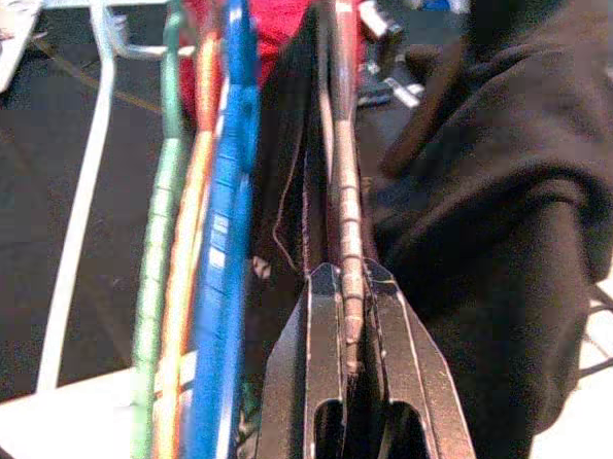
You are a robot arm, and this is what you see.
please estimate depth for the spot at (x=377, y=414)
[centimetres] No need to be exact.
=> I'd estimate 6cm.
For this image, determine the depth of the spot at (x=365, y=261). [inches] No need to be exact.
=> Roughly 4in.
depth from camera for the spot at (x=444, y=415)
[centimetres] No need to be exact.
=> Close to 6cm.
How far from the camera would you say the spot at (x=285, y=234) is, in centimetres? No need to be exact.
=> Roughly 13cm.
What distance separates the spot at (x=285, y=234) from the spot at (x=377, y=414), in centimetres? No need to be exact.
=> Roughly 7cm in a straight line.
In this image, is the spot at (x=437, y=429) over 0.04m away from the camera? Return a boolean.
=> True
